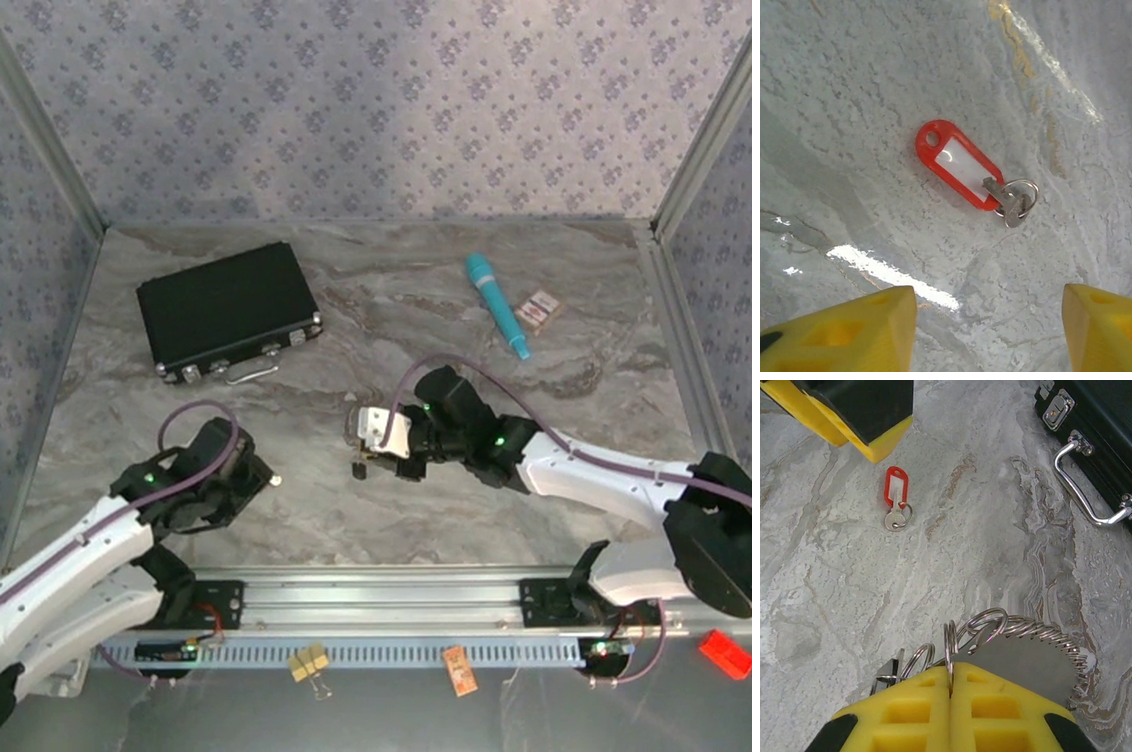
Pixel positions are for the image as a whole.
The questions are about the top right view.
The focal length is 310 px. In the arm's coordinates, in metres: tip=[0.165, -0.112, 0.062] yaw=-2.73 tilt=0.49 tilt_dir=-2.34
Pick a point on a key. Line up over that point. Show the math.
Key: pixel (1012, 203)
Spot straight below the gripper: (936, 237)
Error right in the image ≈ 0.035 m
Error up in the image ≈ 0.013 m
Image right, in the arm's axes = (cos(yaw), sin(yaw)) = (cos(-2.73), sin(-2.73)) = (-0.916, -0.400)
Image up, in the arm's axes = (-sin(yaw), cos(yaw)) = (0.400, -0.916)
Move = error right × image right + error up × image up = 0.035 × (-0.916, -0.400) + 0.013 × (0.400, -0.916) = (-0.027, -0.026) m
New position = tip + move = (0.165, -0.112) + (-0.027, -0.026) = (0.138, -0.138) m
Length of the move = √((-0.027)² + (-0.026)²) = 0.037 m
Lined up before the move (within 0.02 m)? 0.037 ≥ 0.02, so no
